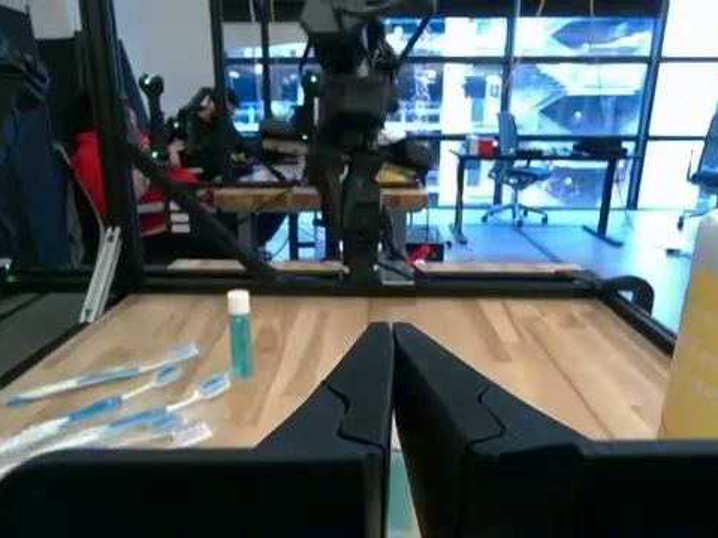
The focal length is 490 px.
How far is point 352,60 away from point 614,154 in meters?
4.491

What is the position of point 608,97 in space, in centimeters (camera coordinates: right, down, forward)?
(228.8, -157.3, 444.9)

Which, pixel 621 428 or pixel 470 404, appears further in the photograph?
pixel 621 428

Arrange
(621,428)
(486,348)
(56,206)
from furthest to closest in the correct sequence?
(56,206)
(486,348)
(621,428)

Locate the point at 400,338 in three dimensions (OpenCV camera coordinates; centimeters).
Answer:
(0.8, 1.4, 9.6)

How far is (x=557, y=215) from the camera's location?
4480 millimetres

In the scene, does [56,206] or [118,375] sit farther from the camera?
[56,206]

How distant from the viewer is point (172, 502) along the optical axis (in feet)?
0.110

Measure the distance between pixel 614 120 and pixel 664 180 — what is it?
29.44 inches

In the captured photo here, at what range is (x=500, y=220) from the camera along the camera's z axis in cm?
453.9

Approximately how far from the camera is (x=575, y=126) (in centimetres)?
450.9

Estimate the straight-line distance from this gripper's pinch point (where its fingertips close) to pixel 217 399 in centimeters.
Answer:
40.9

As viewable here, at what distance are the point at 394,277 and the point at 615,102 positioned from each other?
4.626 metres

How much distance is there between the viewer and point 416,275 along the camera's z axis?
2.496 feet

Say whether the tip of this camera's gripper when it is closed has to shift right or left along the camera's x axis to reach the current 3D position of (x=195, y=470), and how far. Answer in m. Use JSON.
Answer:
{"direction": "left", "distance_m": 0.021}

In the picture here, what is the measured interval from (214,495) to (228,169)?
6.402 feet

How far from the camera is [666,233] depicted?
4.116m

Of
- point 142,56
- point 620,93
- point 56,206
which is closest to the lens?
point 56,206

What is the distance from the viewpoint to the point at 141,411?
0.449 metres

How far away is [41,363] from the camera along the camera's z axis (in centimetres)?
53.9

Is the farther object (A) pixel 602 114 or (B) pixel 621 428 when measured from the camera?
(A) pixel 602 114

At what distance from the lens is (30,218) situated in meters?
2.917

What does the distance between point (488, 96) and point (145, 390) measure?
457.5cm

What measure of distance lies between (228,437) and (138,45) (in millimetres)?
4019

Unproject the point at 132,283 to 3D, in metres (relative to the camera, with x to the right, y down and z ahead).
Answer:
(-0.346, 0.022, 0.737)

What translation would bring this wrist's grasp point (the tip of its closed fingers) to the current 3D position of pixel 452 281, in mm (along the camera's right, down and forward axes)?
(135, 2, 645)

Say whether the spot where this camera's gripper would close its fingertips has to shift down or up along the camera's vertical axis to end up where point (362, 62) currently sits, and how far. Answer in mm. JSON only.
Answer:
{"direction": "up", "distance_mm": 233}
